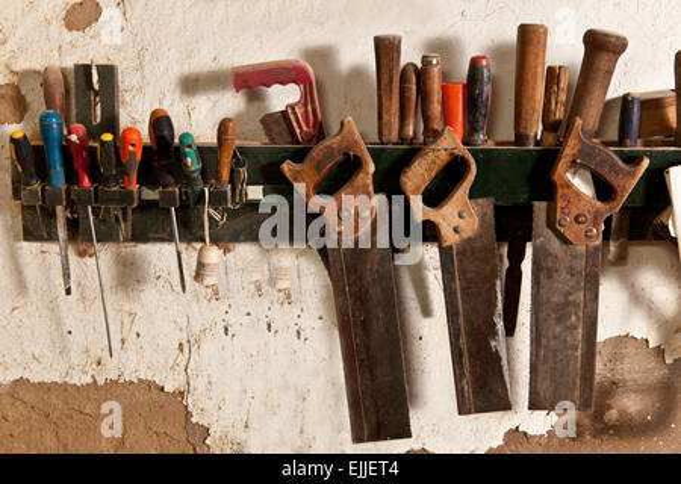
> Length of the blue handled tool at 56,183 (longest side)? Use a full sentence.
From one end to the other, the blue handled tool at 56,183 is roughly 24cm.
> Determine the length of the screwdriver at 85,182. Use a full sentence.
The real-world length of the screwdriver at 85,182 comes to approximately 30cm.
> Tell me how far into the scene the saw with dark wooden handle at 360,294 sits, measured from the camera. Use a full sentence.
From where the picture was taken, the saw with dark wooden handle at 360,294 is about 127cm away.
> how long is the thing, the saw with dark wooden handle at 360,294
Use a full sentence.
Taking its longest dimension, the saw with dark wooden handle at 360,294 measures about 43cm.
> How much distance separates the camera from the blue handled tool at 56,183? Use a full sentence.
The estimated depth of the blue handled tool at 56,183 from the camera is 123cm.
